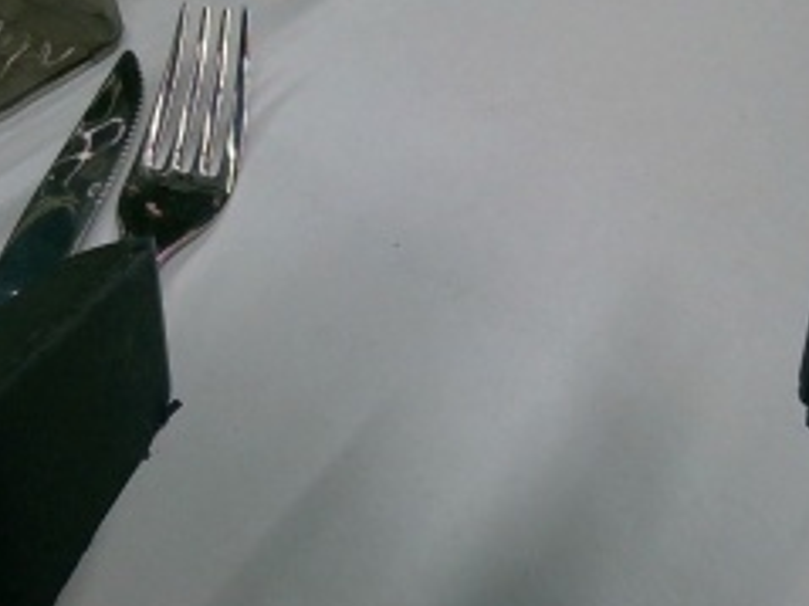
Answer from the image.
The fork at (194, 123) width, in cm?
2.3 centimetres.
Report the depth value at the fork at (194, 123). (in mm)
182 millimetres.
